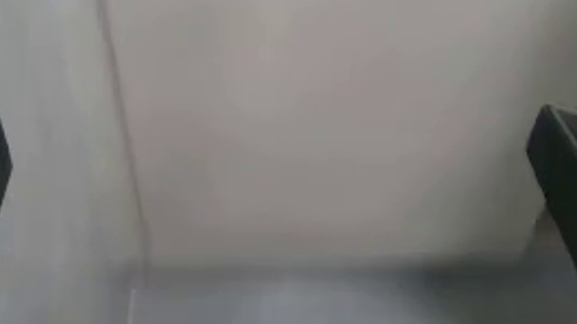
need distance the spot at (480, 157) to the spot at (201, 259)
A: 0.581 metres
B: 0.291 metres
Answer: B: 0.291 metres
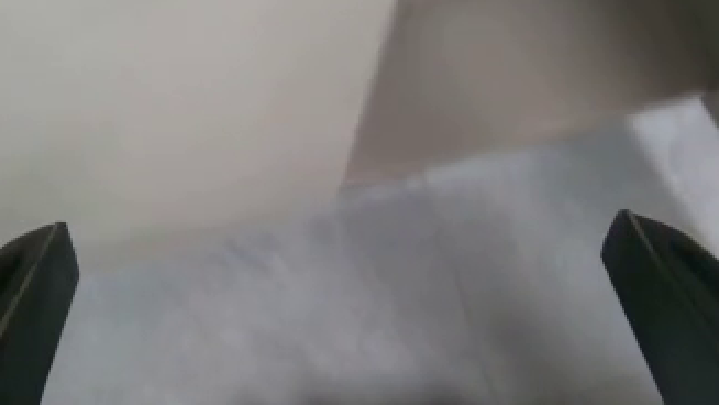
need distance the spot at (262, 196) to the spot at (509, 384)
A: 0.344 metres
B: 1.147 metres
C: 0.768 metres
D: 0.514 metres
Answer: A: 0.344 metres
